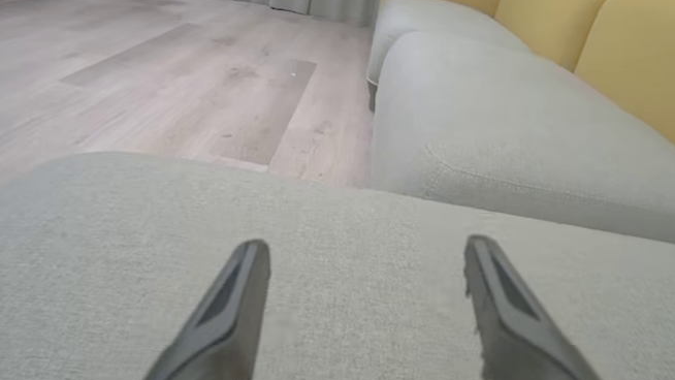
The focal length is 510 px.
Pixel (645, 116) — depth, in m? 1.194 m
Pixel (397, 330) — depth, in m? 0.299 m
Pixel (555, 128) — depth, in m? 0.831 m
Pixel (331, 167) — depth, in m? 1.441 m
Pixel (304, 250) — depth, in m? 0.366 m
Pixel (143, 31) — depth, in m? 2.430 m
